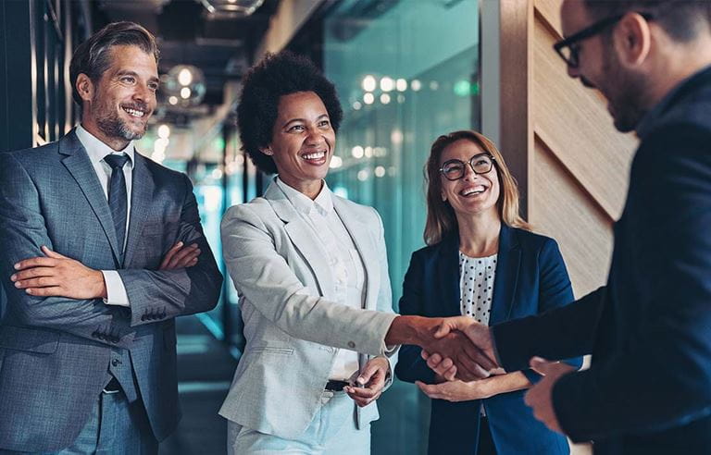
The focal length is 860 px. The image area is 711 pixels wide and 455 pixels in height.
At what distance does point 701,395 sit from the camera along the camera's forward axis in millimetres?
1297

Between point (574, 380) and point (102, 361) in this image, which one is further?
point (102, 361)

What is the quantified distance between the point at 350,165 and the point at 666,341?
4.77 metres

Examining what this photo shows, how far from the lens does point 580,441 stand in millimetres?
1462

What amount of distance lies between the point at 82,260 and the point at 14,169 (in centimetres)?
33

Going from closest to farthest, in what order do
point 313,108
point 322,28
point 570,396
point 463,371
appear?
point 570,396
point 463,371
point 313,108
point 322,28

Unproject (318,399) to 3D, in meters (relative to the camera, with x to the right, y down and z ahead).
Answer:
(-0.10, 0.49, 2.43)

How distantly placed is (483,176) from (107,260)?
4.05 feet

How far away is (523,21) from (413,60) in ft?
5.59

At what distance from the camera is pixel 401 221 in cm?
502

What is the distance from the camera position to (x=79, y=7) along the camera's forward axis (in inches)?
286

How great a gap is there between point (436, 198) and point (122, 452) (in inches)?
52.1

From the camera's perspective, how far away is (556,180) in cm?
335

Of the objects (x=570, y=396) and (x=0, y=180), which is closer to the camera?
(x=570, y=396)

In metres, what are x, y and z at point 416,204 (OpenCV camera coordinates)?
(0.34, -0.13, 4.79)

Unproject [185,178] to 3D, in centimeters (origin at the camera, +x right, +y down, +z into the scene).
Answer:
(-59, -17, 297)

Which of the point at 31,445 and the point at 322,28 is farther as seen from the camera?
the point at 322,28

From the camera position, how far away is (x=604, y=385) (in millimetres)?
1390

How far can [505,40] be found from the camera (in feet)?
11.2

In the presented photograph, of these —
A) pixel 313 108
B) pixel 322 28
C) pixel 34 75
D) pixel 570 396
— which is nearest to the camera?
pixel 570 396

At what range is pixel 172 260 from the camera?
2.75m

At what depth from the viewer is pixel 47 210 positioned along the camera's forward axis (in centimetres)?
255

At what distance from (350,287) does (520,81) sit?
123 cm
